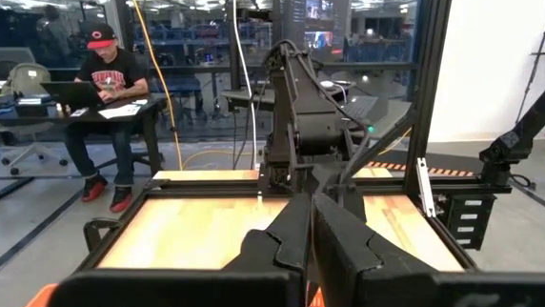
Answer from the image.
Input: I need the actual distance from the surface at (501, 28) to the person at pixel (109, 83), not the on-screen one.
Output: 3.57 metres.
Input: depth of the surface at (14, 99)
Output: 2.13 metres.
Input: Need to know if the person at pixel (109, 83) is further from the camera than the surface at (36, 190). Reply YES or NO.
Output: NO.
Input: For my depth test, please say which of the surface at (424, 111) and the surface at (210, 43) is the farther object.
Output: The surface at (210, 43).
Input: If you measured straight from the surface at (424, 111) to the surface at (160, 15) with a ruler, what would you get?
Output: 3.34 metres.
Input: Q: distance between the surface at (70, 186) and the surface at (14, 99)?
Output: 0.85 metres.
Input: What is the distance between the camera and the surface at (160, 15)?
Output: 3.31 metres.
Input: What's the camera depth reading for the surface at (70, 186)?
Output: 2.68 metres.
